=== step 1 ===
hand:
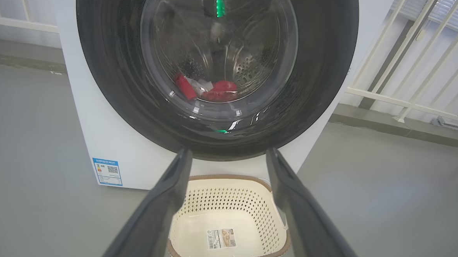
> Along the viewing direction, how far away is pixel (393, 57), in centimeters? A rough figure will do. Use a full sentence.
The photo places pixel (393, 57) at a depth of 123 cm.
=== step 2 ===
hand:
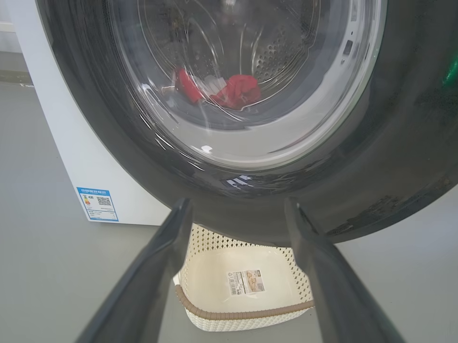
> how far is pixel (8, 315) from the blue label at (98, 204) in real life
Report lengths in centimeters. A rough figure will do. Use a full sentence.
In the real scene, the blue label at (98, 204) and pixel (8, 315) are separated by 24 cm, point to point.
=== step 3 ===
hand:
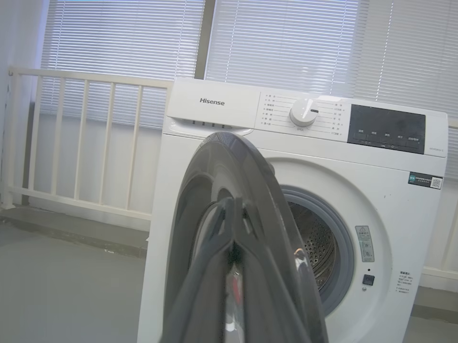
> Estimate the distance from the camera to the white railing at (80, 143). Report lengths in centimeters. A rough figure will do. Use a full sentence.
The range from the camera to the white railing at (80, 143) is 127 cm.
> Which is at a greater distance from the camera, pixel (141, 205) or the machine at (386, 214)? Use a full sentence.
Seen from the camera, of pixel (141, 205) and the machine at (386, 214) the further one is pixel (141, 205).
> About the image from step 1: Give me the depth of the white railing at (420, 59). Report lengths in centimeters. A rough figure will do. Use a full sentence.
The white railing at (420, 59) has a depth from the camera of 120 cm.
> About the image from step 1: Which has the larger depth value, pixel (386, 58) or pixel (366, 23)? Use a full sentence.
Between pixel (386, 58) and pixel (366, 23), the greater distance from the camera belongs to pixel (386, 58).
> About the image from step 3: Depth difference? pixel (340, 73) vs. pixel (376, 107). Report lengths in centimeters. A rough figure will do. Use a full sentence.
Behind pixel (376, 107), at a greater camera distance, sits pixel (340, 73), by 75 cm.
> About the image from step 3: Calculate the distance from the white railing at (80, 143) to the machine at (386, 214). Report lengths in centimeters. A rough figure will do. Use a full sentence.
Taking depth into account, the white railing at (80, 143) and the machine at (386, 214) are 141 cm apart.
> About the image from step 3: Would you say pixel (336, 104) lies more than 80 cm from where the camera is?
No
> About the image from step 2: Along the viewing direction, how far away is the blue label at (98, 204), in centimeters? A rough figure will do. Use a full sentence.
The depth at the blue label at (98, 204) is 49 cm.
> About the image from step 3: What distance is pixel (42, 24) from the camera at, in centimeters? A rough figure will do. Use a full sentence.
The estimated depth of pixel (42, 24) from the camera is 134 cm.
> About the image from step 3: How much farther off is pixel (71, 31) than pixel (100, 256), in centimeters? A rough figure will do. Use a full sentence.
From the viewpoint, pixel (71, 31) is farther than pixel (100, 256) by approximately 21 cm.
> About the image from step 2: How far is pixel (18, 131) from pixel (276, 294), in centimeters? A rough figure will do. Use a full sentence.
The distance separating pixel (18, 131) and pixel (276, 294) is roughly 90 cm.
